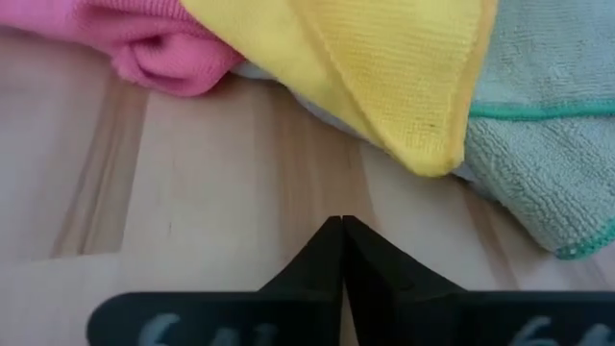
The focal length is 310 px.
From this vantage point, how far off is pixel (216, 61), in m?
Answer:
0.133 m
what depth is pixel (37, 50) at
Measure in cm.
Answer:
15.4 cm
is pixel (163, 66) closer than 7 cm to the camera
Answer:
nope
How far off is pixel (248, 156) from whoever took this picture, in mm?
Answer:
128 mm
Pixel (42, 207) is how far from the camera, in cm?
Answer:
11.3 cm
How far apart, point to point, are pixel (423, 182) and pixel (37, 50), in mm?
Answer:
196 mm
